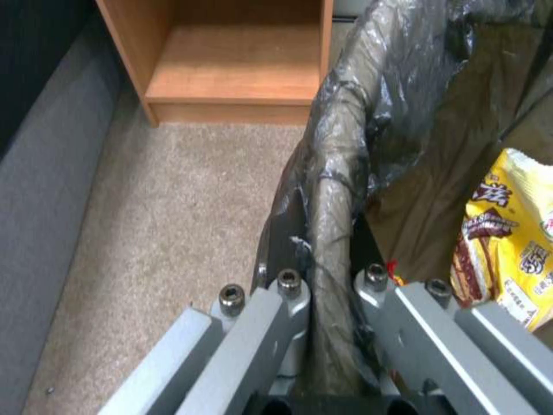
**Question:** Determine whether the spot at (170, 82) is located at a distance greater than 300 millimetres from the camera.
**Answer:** yes

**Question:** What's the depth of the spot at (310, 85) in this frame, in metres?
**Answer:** 0.599 metres

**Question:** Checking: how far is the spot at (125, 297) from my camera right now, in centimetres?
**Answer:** 50.4 centimetres

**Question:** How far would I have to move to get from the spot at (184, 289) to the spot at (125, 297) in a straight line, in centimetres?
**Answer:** 10.7 centimetres

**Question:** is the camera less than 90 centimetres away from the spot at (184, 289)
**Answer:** yes

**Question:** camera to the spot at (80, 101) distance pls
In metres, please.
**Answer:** 0.563 metres

